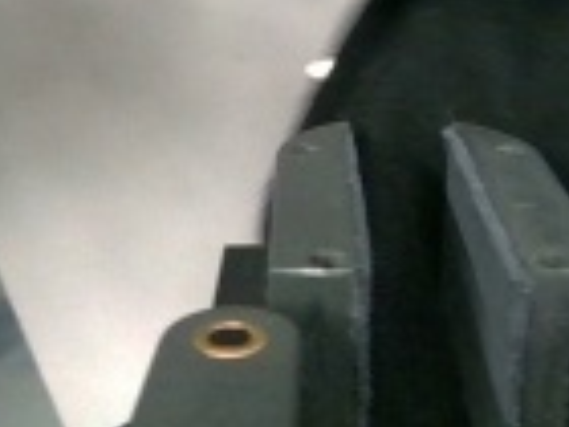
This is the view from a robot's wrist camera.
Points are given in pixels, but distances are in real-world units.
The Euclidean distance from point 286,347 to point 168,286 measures 0.089 metres.
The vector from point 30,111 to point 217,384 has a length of 0.129 metres.
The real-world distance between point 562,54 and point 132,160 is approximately 0.094 metres.
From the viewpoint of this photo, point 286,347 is 0.066 metres away.
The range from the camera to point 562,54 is 0.096 metres.
